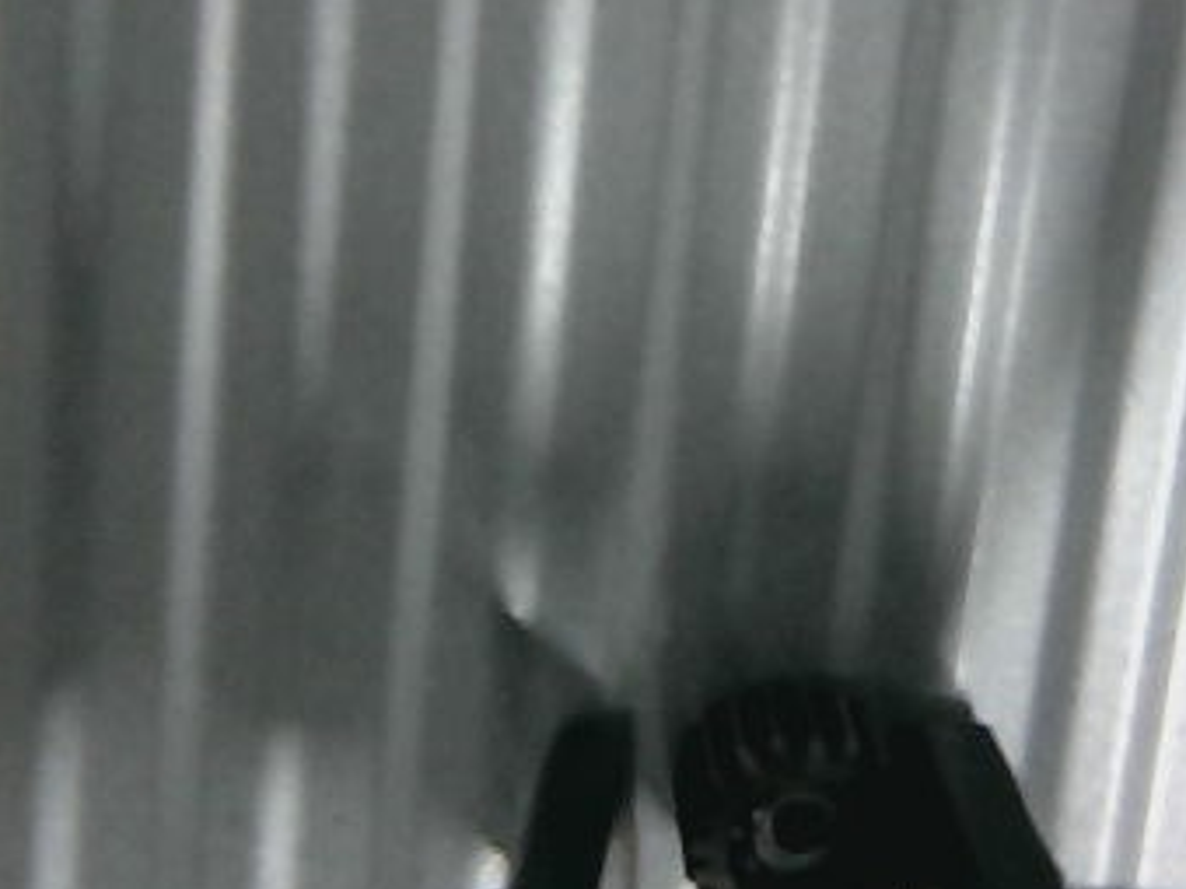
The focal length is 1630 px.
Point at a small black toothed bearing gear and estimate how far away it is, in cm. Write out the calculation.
Position in the image: (785, 796)
Endpoints: (683, 834), (894, 801)
Span in the image = sqrt((894 - 683)**2 + (834 - 801)**2) = 214 px
Real span ~ 1.9 cm
Distance = focal length * real span / span in the image = 1630 * 1.9 / 214 = 14.5 cm
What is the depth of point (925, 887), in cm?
14.9
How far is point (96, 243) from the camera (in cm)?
14.2
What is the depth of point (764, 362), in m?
0.147
